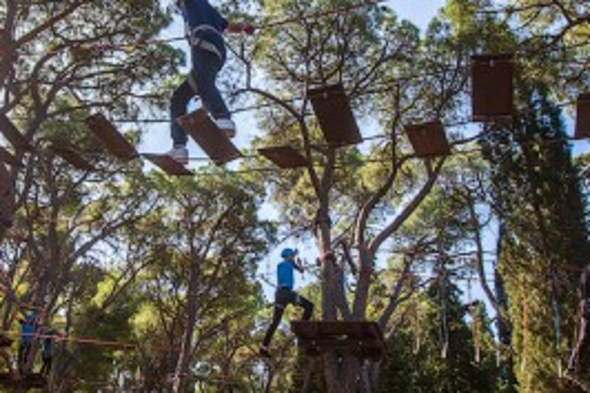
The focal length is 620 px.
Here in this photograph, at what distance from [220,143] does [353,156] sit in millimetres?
9986

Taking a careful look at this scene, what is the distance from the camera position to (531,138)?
50.0 feet

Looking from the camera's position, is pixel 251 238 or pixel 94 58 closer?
pixel 94 58

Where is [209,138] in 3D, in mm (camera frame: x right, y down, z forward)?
(-1005, -682, 7040)

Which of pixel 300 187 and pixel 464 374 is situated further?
pixel 464 374

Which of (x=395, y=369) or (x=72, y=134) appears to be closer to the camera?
(x=72, y=134)

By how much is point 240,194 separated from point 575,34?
542 inches

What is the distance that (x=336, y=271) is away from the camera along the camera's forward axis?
1188 centimetres

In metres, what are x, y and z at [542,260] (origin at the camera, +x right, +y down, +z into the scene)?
(5.82, 1.45, 15.58)

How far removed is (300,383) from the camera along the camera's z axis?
33146mm

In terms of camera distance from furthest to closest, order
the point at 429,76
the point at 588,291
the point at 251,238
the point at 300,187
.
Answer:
the point at 251,238 > the point at 300,187 > the point at 429,76 > the point at 588,291

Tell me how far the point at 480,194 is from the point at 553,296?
17.6 ft

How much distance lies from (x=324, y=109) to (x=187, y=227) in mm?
17621

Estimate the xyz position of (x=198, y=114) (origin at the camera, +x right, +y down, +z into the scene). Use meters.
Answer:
(-1.06, -0.90, 6.54)

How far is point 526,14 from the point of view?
12432 millimetres

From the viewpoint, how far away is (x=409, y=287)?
22.9m

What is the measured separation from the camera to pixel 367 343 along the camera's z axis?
10017 millimetres

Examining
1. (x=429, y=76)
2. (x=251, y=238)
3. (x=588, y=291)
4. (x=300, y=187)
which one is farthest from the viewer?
(x=251, y=238)

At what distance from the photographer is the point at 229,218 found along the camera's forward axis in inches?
941

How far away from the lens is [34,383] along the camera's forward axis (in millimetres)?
16328

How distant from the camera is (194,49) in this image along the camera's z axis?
23.9ft

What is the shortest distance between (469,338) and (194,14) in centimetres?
2577

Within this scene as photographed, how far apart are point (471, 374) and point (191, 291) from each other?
13532 mm
